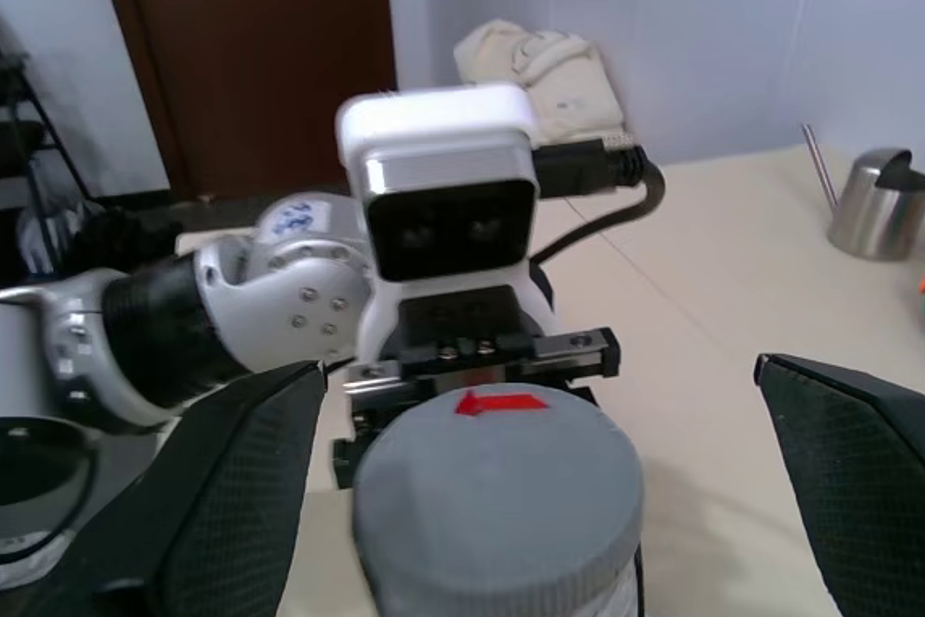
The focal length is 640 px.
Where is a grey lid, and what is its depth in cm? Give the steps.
Location: (499, 517)
Opposite edges: (355, 503), (641, 503)
Size in pixels = 641 − 355 = 286 px
Actual size ≈ 4.7 cm
Distance = focal length × actual size / size in pixels = 640 × 4.7 / 286 = 10.5 cm
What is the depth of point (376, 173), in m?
0.14
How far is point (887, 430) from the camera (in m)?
0.07
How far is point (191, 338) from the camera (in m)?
0.23
